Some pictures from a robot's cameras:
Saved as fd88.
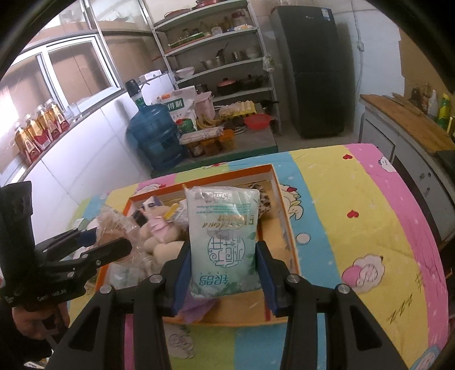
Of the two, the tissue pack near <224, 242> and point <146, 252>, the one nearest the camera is the tissue pack near <224, 242>.
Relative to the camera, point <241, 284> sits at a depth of 108 mm.
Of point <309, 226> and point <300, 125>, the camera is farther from point <300, 125>.
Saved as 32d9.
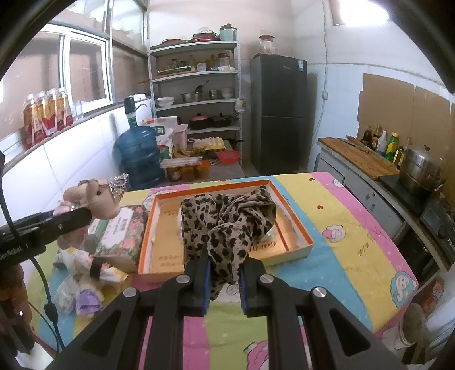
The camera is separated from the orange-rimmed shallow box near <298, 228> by 319 mm.
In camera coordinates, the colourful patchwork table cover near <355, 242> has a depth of 292 mm.
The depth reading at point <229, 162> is 1289 mm.
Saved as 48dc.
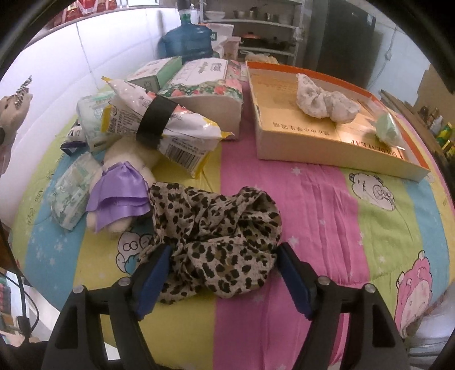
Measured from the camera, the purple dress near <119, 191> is 96 mm away.
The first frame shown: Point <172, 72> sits 1406 mm from the camera.
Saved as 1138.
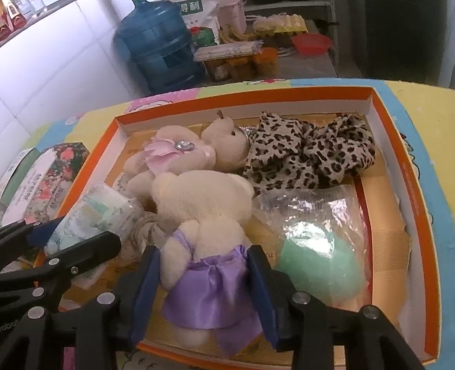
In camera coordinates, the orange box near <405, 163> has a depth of 143 mm.
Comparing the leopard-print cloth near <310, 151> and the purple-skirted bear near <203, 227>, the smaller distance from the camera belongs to the purple-skirted bear.
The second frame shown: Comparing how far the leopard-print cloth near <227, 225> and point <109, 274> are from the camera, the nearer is the leopard-print cloth near <227, 225>.
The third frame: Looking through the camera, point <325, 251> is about 114 mm away.
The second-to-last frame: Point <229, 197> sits 109 mm from the camera.
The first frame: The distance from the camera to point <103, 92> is 741 mm.
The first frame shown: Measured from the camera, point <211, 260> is 107 mm away.
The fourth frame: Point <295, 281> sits 108 mm from the camera.
